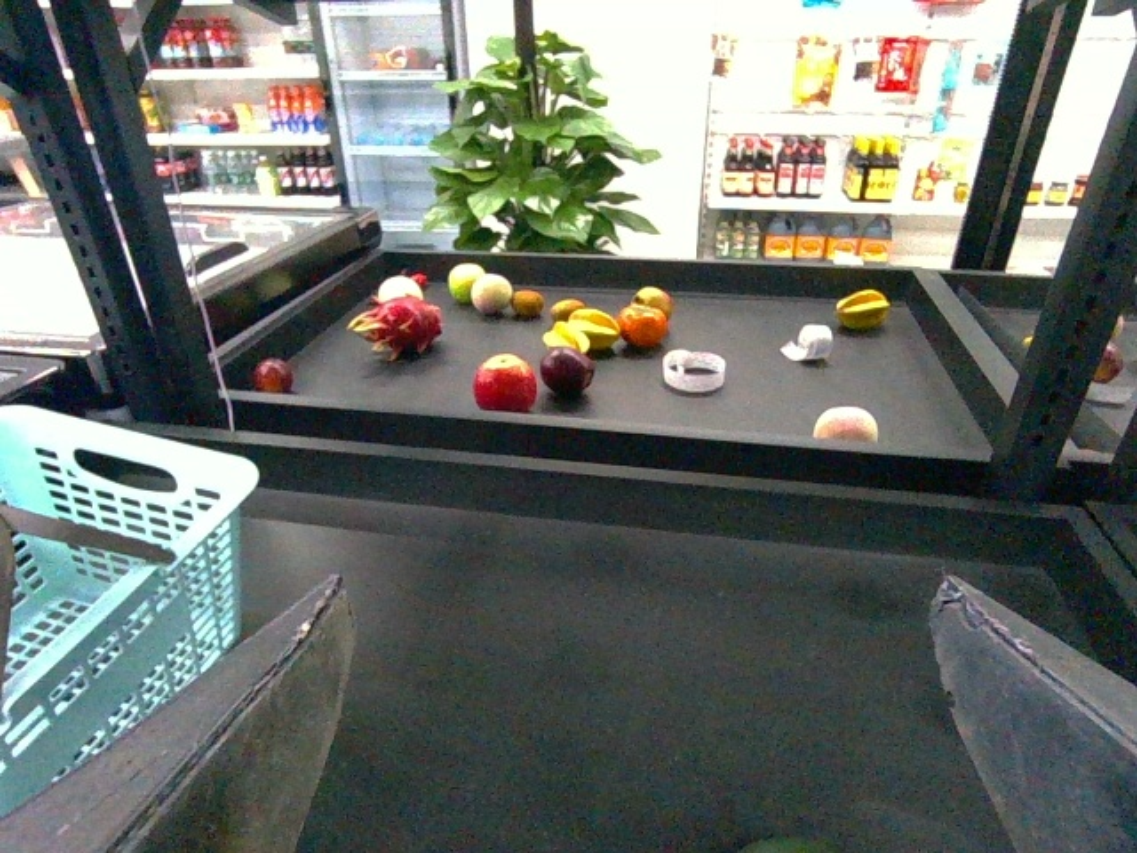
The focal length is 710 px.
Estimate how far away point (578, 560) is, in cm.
79.0
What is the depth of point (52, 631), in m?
0.679
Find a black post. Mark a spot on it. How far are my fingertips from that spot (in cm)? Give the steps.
Where the fingertips would meet: pixel (624, 594), depth ≈ 10.0 cm
Black post: pixel (89, 34), depth ≈ 72.6 cm
Ahead = object depth - fingertip depth = 72.6 - 10.0 = 62.6 cm
Right of the fingertips ≈ -50.4 cm
Down from the fingertips ≈ -43.8 cm
Distance = √(ahead² + right² + down²) = √(62.6² + (-50.4)² + (-43.8)²) = 91.5 cm
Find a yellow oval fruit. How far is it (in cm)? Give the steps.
Pixel: (862, 311)
Opposite edges: (837, 310), (889, 310)
Span in the image = 889 - 837 = 52 px
Physical span ≈ 9.5 cm
Distance from the camera = focal length · physical span / span in the image = 710 · 9.5 / 52 = 129.7 cm
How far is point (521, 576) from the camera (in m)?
0.771
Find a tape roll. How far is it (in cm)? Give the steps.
Pixel: (688, 372)
Opposite edges: (663, 371), (723, 371)
Span in the image = 723 - 663 = 60 px
Physical span ≈ 10.1 cm
Distance from the camera = focal length · physical span / span in the image = 710 · 10.1 / 60 = 119.5 cm
